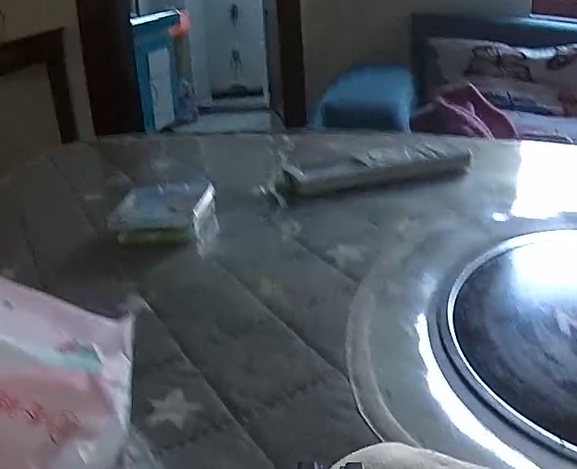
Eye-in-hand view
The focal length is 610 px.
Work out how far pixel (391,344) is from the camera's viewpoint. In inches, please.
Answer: 11.2 inches.
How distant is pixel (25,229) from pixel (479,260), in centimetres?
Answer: 35.2 centimetres.
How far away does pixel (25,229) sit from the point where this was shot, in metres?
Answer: 0.466 metres.
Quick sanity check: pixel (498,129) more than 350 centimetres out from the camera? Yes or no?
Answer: No.
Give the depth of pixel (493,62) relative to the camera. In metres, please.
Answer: 1.707 metres.
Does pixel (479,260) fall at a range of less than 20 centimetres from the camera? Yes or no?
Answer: No.
